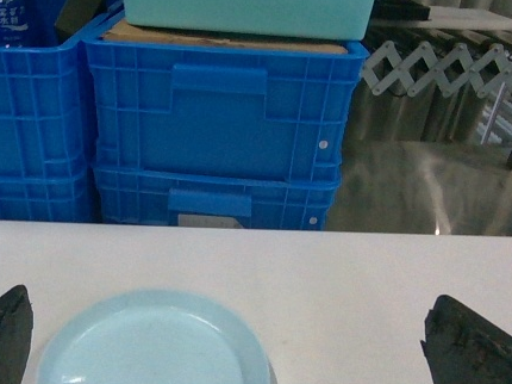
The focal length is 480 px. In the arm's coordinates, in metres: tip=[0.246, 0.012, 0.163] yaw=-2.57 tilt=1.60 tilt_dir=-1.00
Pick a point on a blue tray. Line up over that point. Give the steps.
Blue tray: pixel (155, 382)
Going straight down, the gripper lands: below the image
Offset right in the image ≈ -0.033 m
Offset up in the image ≈ 0.190 m
Image right, in the arm's axes = (cos(yaw), sin(yaw)) = (cos(-2.57), sin(-2.57)) = (-0.841, -0.541)
Image up, in the arm's axes = (-sin(yaw), cos(yaw)) = (0.541, -0.841)
Move = offset right × image right + offset up × image up = -0.033 × (-0.841, -0.541) + 0.190 × (0.541, -0.841) = (0.131, -0.142) m
Goal = tip + move = (0.246, 0.012) + (0.131, -0.142) = (0.377, -0.130) m
Distance to move = √(0.131² + (-0.142)²) = 0.193 m
Lined up already (within 0.02 m)? 0.193 ≥ 0.02, so no
